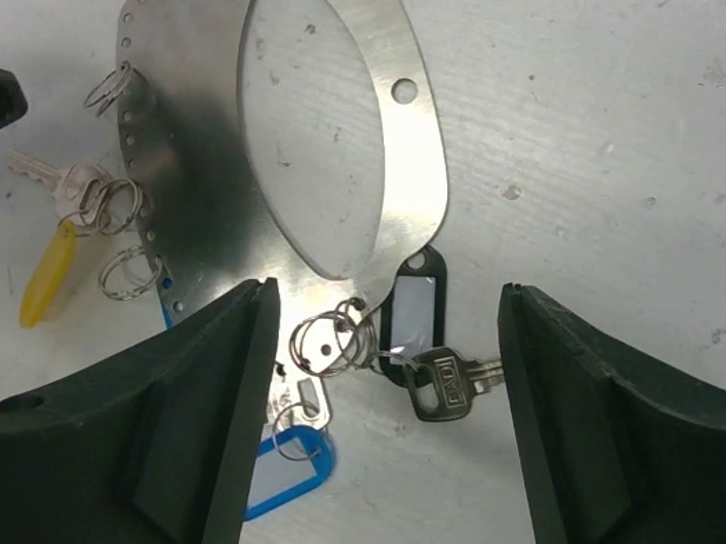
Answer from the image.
Q: Which direction, as seen by the camera, would carry the silver key at (465, 379) away from the yellow-tagged key at (51, 269) rather than toward it: right or left?
[a] left
[b] right
A: [b] right
Q: Is pulling the yellow-tagged key at (51, 269) to the left in the photo a way to move it away from the silver key at (465, 379)?
[a] yes
[b] no
A: [a] yes
